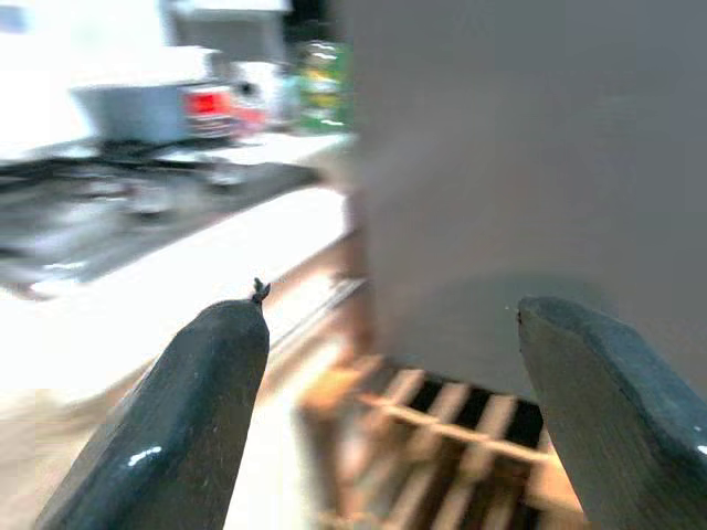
[request] Hey, which is nearer the camera, the surface at (398, 378) or the surface at (263, 253)?
[reply] The surface at (263, 253) is closer.
[request] Can you tell how far the surface at (441, 425) is from the camera?
[reply] The depth is 0.375 meters.
[request] Please tell me the depth of the surface at (314, 310) as seen from the camera.
[reply] Depth: 0.399 meters.
